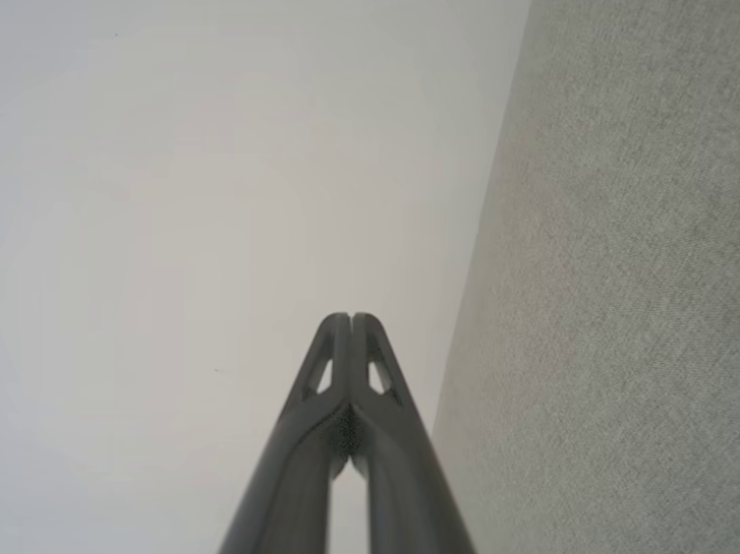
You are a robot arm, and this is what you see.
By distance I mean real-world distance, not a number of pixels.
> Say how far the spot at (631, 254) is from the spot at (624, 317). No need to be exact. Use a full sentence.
The distance of the spot at (631, 254) from the spot at (624, 317) is about 1in.
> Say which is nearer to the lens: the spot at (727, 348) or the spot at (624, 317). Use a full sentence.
When the spot at (727, 348) and the spot at (624, 317) are compared by distance to the camera, the closer is the spot at (727, 348).
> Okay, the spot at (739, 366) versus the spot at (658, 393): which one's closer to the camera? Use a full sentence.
The spot at (739, 366) and the spot at (658, 393) differ in depth, and the closer of them is the spot at (739, 366).
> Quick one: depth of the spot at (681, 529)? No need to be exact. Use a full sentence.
The range from the camera to the spot at (681, 529) is 7in.
